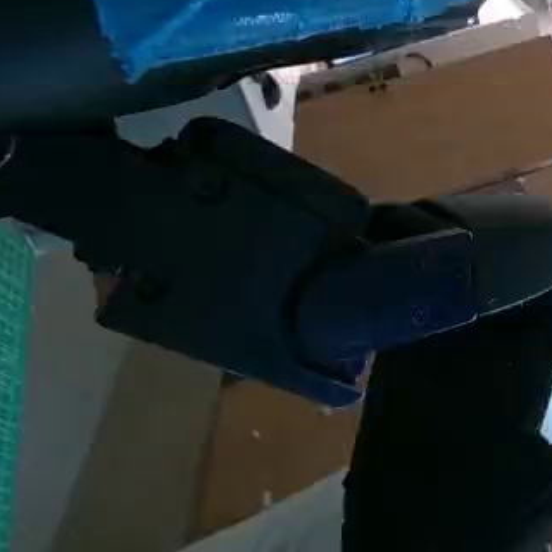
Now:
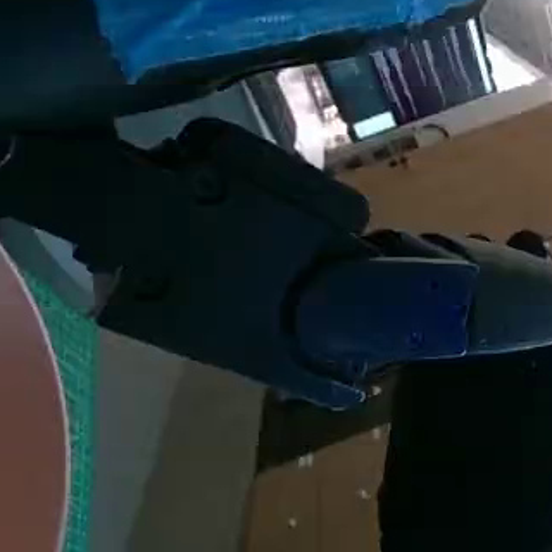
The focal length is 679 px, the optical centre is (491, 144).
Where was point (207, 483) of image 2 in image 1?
[173, 394]
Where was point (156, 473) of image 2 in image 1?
[121, 382]
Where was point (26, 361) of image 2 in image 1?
out of view
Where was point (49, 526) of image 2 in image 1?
out of view
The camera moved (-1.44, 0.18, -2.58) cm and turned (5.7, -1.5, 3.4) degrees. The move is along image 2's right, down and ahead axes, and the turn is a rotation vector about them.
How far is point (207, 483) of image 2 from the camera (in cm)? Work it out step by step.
Same point in image 1: (173, 394)
Lens distortion: small
Corrected for the turn = (173, 394) rotated by (-5.7, 1.5, -3.4) degrees = (199, 489)
Shift in x = 199 - 207 = -8 px, too small to triangulate
Depth ≈ 221.3 cm
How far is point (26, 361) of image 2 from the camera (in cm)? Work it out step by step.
Same point in image 1: out of view, so can't triangulate
Depth ≈ 29.3 cm
